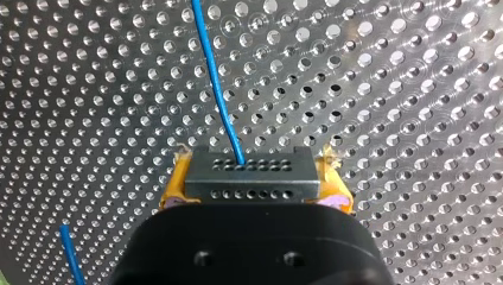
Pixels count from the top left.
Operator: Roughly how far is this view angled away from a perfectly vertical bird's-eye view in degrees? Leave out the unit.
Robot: 32
